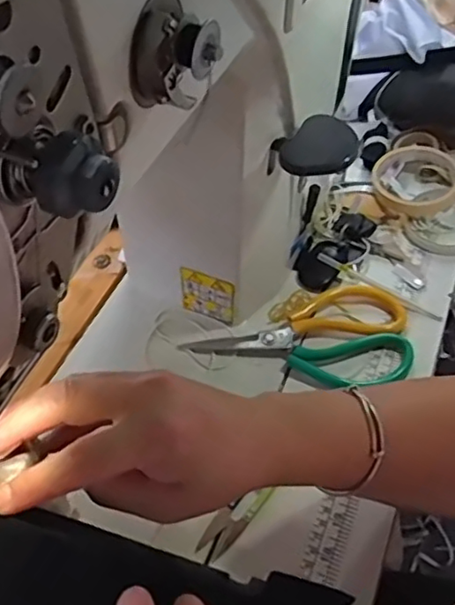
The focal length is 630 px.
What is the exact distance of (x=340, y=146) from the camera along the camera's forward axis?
416 mm

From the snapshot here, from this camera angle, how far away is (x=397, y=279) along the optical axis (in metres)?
0.588

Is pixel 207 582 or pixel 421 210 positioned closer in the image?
pixel 207 582

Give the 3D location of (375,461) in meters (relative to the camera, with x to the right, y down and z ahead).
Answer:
(0.084, 0.091, 0.365)

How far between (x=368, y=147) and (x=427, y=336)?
0.238 meters

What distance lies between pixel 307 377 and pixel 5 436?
28.6 cm

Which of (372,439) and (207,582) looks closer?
(207,582)

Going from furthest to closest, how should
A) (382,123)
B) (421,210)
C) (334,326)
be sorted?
1. (382,123)
2. (421,210)
3. (334,326)

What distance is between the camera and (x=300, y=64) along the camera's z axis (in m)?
0.623

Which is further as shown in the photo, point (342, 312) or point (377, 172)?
point (377, 172)

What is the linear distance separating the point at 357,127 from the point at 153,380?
49.9 cm

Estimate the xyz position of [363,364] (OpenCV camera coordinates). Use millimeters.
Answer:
(116, 52, 537)

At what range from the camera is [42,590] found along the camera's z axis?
0.939ft

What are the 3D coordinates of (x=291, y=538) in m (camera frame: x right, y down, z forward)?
(0.045, 0.166, 0.456)

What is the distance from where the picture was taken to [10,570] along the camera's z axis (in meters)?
0.288

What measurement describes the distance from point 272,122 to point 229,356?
0.213 m

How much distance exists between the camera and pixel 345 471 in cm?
36.1

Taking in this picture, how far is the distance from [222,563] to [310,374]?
161mm

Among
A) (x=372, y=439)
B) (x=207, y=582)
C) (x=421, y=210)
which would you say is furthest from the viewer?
(x=421, y=210)

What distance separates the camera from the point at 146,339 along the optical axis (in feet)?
1.841

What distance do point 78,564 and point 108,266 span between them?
35.3 centimetres

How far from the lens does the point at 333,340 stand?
55.4 centimetres

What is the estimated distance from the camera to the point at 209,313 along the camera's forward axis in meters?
0.565
